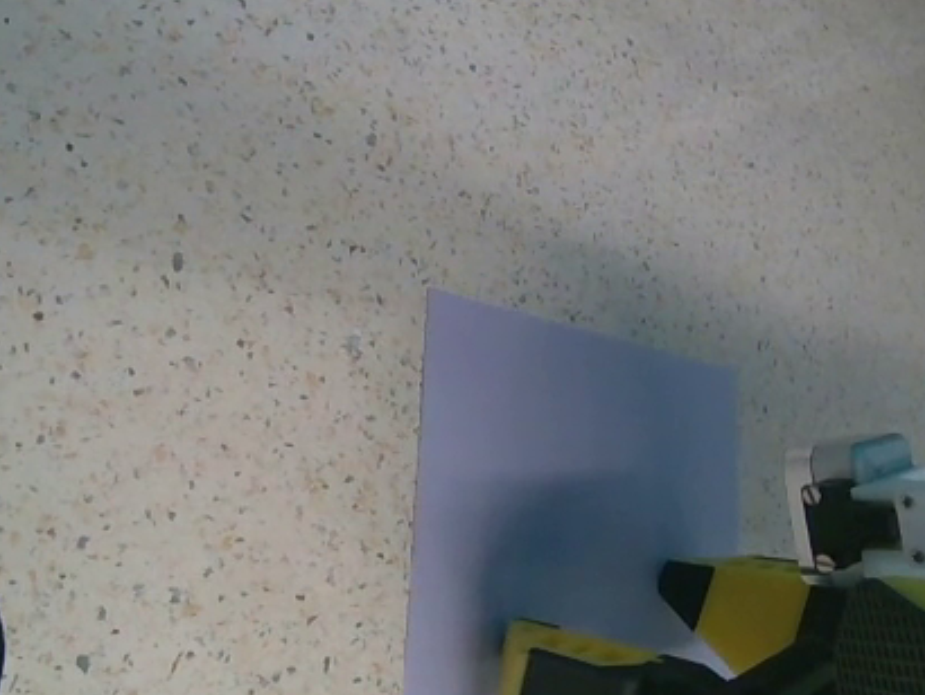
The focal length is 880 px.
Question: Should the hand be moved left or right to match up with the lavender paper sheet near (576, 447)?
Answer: right

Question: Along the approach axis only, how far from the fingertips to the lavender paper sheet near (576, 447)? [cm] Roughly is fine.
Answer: 21

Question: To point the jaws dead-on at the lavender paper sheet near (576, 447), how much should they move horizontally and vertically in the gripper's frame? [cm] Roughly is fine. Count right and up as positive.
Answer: 6, -14

